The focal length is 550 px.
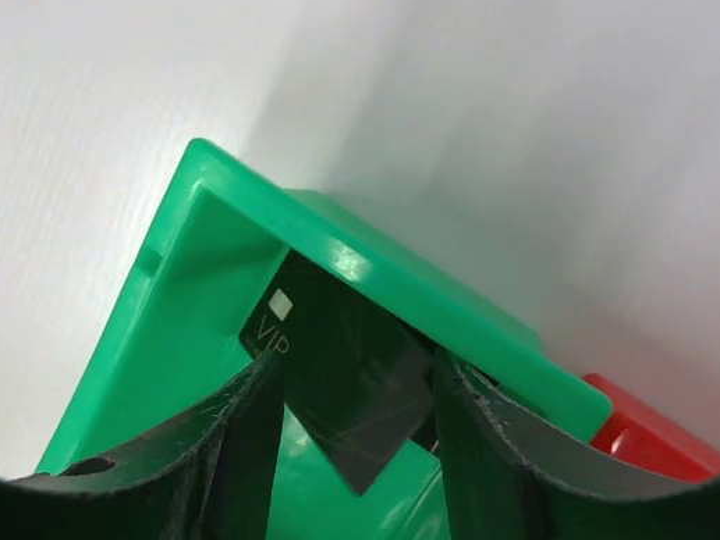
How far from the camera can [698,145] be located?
17.7 centimetres

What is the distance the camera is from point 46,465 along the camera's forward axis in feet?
0.563

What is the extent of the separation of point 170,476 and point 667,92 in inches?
7.35

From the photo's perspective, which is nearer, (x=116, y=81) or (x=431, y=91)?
(x=431, y=91)

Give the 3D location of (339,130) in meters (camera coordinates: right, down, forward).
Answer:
(-0.008, -0.053, 0.209)

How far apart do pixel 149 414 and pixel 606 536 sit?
0.183 m

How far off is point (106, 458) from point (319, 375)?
0.372 ft

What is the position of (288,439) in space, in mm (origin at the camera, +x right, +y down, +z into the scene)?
(-30, 71, 227)

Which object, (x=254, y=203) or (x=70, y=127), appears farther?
(x=70, y=127)

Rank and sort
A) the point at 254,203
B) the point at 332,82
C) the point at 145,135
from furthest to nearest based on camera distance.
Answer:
1. the point at 145,135
2. the point at 332,82
3. the point at 254,203

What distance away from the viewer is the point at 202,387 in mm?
229

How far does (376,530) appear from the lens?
22.1 centimetres

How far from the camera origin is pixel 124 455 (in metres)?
0.079

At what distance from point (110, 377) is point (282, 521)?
4.37 inches

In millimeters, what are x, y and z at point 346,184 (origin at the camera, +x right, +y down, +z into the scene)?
(-5, -33, 211)

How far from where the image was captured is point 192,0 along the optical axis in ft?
0.720

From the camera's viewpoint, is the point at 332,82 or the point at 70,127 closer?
the point at 332,82

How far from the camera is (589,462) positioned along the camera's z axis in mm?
75

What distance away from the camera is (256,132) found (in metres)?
0.218

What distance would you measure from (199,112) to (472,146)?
0.363 feet

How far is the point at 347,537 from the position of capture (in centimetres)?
22.5

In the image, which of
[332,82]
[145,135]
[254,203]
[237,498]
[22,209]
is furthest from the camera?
[22,209]
